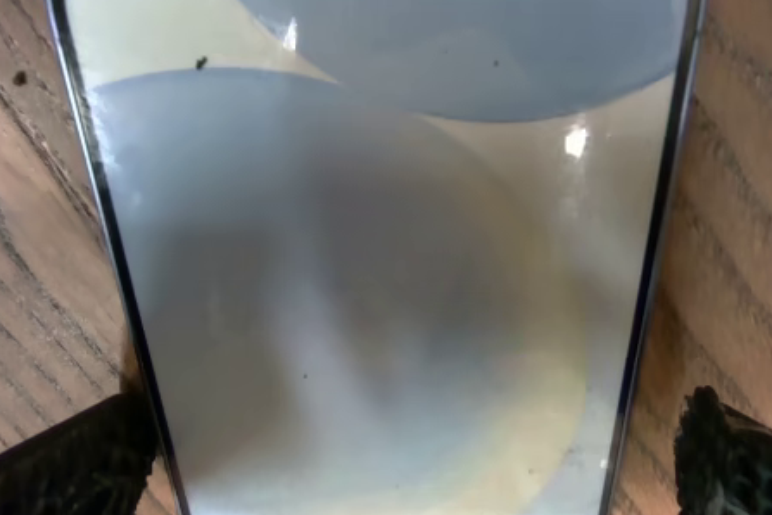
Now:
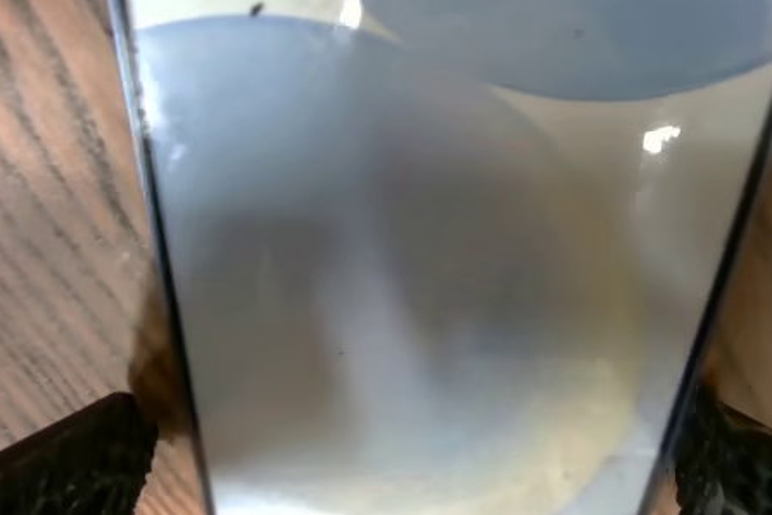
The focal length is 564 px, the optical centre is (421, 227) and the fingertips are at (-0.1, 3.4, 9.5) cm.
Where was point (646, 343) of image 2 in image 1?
[587, 337]
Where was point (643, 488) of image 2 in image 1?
[604, 475]
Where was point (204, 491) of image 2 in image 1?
[182, 510]
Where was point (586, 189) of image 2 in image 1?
[515, 201]
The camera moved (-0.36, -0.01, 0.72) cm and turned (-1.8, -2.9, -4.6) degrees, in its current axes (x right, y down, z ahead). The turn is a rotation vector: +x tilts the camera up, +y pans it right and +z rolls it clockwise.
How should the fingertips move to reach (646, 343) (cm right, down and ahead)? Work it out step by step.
Match in image 1: (587, 337)
Lens distortion: small
Corrected for the turn = (587, 337) rotated by (1.8, 2.9, 4.6) degrees = (609, 335)
Shift in x = 609 − 646 = -37 px
Pixels from centre = 609 − 421 = 188 px
Depth = (focal length × move right − pixels from centre × move ahead) / shift = (564 × (-0.36) − 188 × 0.72) / (-37) = (-203.04 − 135.36) / (-37) = -338.4 / (-37) = 9.1 cm
Right of the camera = (x − centre x) × depth / focal length = (646 − 421) × 9.1 / 564 = 3.6 cm
Down from the camera = (y − centre y) × depth / focal length = (343 − 227) × 9.1 / 564 = 1.9 cm
Offset = (right, down, depth) − fingertips = (3.6, 1.9, 9.1) − (-0.1, 3.4, 9.5) = (3.7, -1.5, -0.4) cm
Would the fingertips close on that exact spot? maybe
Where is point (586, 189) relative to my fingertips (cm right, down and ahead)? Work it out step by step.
Match in image 1: (515, 201)
Lens distortion: small
Corrected for the turn = (515, 201) rotated by (1.8, 2.9, 4.6) degrees = (547, 192)
Shift in x = 547 − 586 = -39 px
Pixels from centre = 547 − 421 = 126 px
Depth = (focal length × move right − pixels from centre × move ahead) / shift = (564 × (-0.36) − 126 × 0.72) / (-39) = (-203.04 − 90.72) / (-39) = -293.76 / (-39) = 7.5 cm
Right of the camera = (x − centre x) × depth / focal length = (586 − 421) × 7.5 / 564 = 2.2 cm
Down from the camera = (y − centre y) × depth / focal length = (189 − 227) × 7.5 / 564 = -0.5 cm
Offset = (right, down, depth) − fingertips = (2.2, -0.5, 7.5) − (-0.1, 3.4, 9.5) = (2.3, -3.9, -2.0) cm
Would the fingertips close on that exact spot? no
